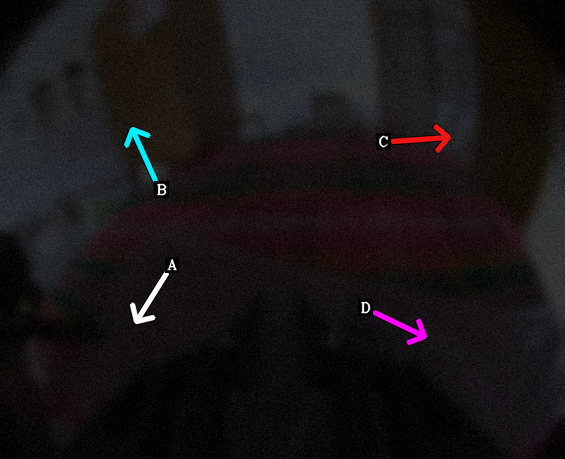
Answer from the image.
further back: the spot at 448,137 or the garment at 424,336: spot at 448,137
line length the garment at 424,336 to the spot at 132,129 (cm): 164.8
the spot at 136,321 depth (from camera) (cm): 14.8
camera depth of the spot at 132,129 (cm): 104.6
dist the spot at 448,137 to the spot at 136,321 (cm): 201.8
